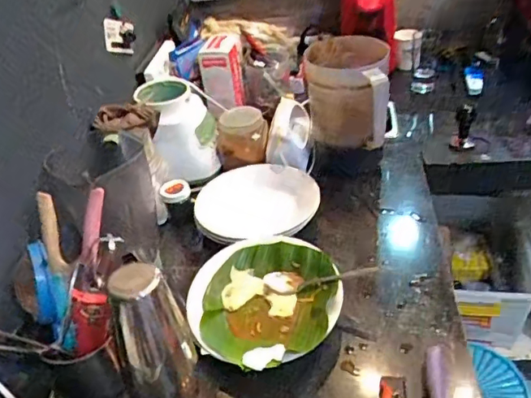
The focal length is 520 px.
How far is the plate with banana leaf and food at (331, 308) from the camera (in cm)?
77.2
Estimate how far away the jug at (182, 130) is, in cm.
108.2
